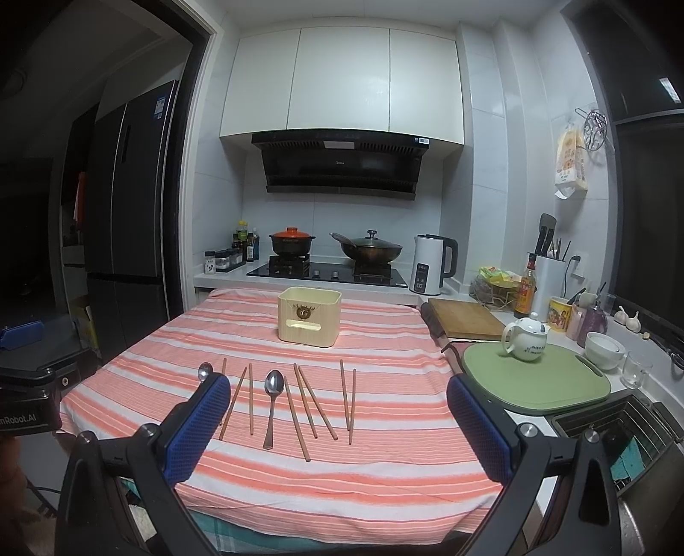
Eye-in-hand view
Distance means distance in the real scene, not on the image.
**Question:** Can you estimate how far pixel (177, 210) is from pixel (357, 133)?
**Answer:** 90.1 centimetres

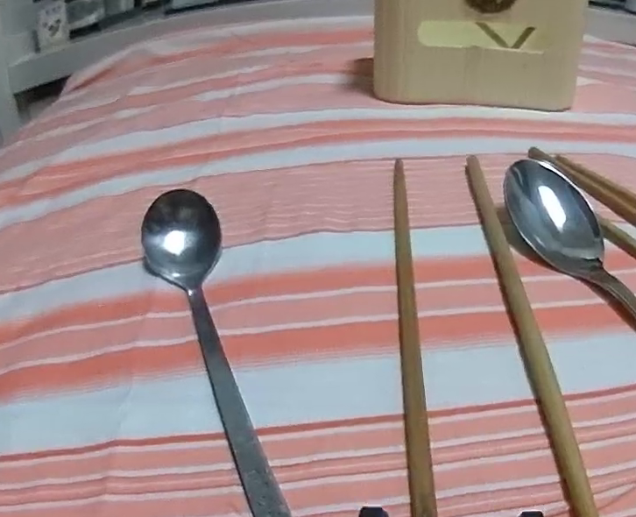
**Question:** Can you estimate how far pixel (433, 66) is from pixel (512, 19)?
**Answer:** 6.9 centimetres

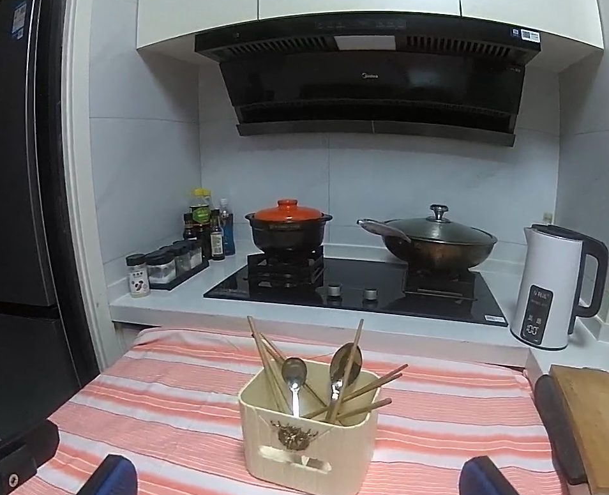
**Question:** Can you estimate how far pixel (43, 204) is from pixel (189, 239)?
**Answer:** 50.8 centimetres

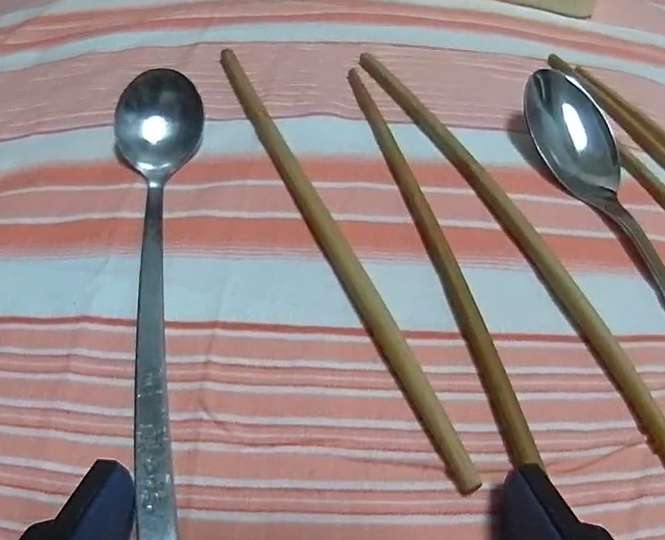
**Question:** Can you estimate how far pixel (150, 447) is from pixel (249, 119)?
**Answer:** 14.3 centimetres

